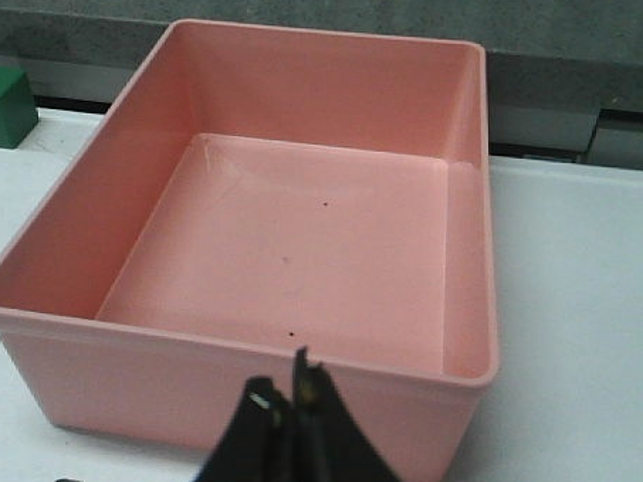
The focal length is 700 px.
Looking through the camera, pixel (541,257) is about 50 centimetres away.
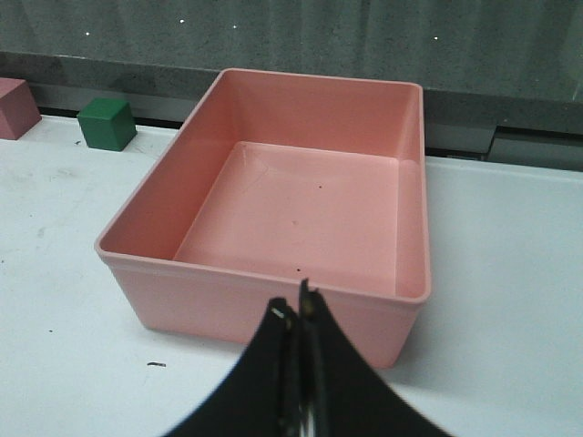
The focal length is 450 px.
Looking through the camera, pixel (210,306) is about 34 centimetres away.
